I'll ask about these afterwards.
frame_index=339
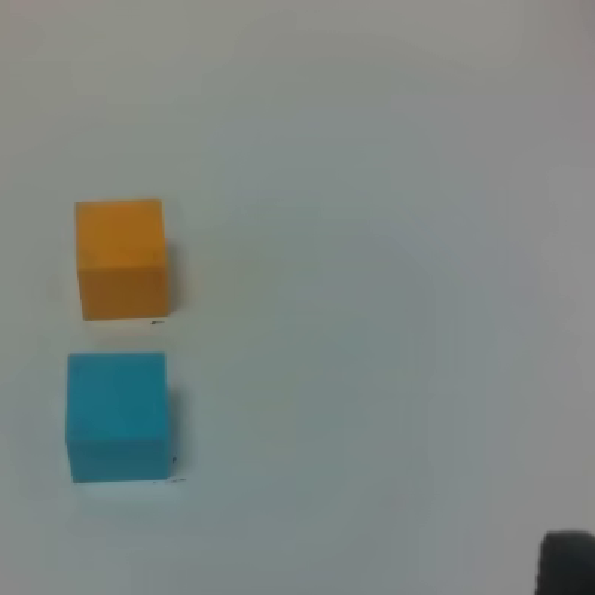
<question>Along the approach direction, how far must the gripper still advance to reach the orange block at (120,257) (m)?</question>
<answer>0.296m</answer>
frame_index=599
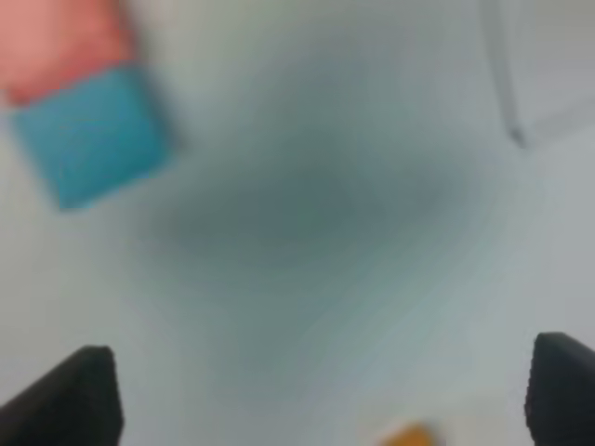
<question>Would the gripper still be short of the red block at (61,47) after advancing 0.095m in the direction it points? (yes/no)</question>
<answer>Yes</answer>
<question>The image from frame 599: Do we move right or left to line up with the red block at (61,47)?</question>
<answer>Left</answer>
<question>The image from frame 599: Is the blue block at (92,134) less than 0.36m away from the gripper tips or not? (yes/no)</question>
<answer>Yes</answer>
